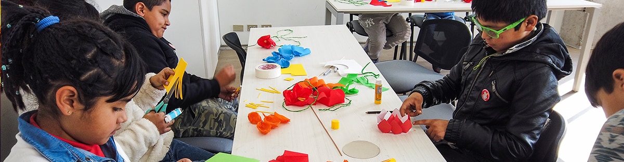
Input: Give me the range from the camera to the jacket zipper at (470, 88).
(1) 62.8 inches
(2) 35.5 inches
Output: 1
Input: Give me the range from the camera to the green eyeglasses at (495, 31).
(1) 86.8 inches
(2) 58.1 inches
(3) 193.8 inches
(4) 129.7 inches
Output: 2
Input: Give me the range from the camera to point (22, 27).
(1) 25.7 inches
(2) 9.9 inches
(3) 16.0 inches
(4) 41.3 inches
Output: 4
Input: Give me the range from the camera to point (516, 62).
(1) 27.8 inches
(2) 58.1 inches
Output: 2
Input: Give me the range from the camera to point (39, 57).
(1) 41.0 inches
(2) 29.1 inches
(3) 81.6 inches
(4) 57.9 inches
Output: 1
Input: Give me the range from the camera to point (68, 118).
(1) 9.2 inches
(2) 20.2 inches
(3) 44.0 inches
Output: 3
